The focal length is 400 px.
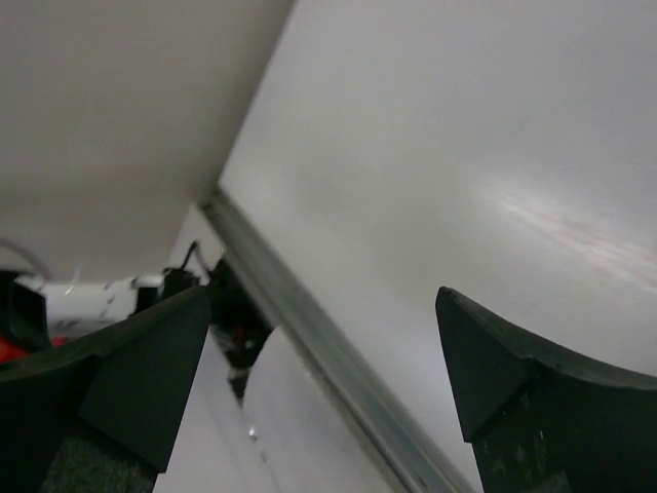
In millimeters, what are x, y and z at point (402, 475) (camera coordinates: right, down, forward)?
(62, 220, 381)

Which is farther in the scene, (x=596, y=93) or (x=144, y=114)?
(x=144, y=114)

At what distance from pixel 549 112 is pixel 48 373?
37.8 cm

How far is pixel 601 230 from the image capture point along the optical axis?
0.29 metres

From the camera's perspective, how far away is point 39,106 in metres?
0.61

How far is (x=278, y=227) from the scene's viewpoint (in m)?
0.60

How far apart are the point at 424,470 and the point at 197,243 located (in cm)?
57.3

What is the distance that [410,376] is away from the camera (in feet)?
1.28

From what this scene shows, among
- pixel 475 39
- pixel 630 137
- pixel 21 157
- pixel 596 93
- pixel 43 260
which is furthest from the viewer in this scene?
pixel 43 260

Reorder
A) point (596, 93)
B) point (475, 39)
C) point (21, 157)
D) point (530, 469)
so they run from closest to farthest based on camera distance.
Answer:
point (530, 469)
point (596, 93)
point (475, 39)
point (21, 157)

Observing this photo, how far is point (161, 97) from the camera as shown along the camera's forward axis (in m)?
0.69

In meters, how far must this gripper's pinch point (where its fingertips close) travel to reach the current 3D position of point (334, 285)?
0.34

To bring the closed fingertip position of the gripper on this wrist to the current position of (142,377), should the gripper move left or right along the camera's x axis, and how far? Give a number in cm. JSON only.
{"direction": "left", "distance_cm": 4.3}

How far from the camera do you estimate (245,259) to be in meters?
0.66

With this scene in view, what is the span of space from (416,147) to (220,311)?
1.237 ft

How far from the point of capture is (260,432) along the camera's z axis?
536 mm

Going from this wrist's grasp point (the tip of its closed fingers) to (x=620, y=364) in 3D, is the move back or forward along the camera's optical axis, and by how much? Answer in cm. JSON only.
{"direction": "forward", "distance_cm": 12.1}

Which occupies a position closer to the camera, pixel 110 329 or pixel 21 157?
pixel 110 329

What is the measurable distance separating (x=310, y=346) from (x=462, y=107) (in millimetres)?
328

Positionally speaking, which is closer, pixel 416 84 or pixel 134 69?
pixel 416 84

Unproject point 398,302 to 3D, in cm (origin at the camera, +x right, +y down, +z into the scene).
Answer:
(6.3, 6.0, 41.5)

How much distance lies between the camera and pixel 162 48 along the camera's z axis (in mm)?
662

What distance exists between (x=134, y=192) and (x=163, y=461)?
0.74 meters

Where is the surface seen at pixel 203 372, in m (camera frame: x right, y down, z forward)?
(-0.226, 0.217, 0.678)

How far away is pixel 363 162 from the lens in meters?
0.49

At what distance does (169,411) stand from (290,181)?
50.6 centimetres

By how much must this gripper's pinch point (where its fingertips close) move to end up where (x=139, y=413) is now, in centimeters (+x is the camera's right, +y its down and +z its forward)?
(-4.3, 2.2, -5.2)
